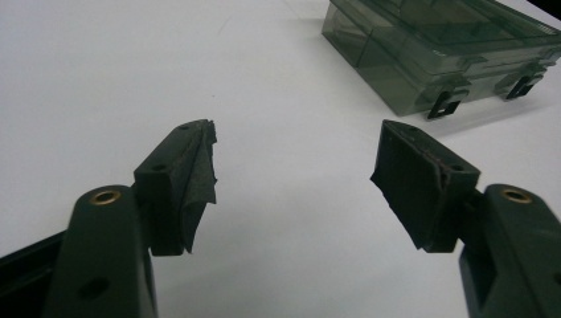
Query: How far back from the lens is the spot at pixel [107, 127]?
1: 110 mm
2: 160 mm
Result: 2
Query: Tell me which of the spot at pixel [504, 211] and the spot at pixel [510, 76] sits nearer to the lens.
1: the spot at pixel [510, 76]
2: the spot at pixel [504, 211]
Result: 2
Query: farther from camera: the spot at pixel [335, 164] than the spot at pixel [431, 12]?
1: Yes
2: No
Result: 2
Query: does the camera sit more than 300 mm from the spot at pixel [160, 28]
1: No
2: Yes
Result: 1
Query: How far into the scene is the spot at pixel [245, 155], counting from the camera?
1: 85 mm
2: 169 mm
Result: 2
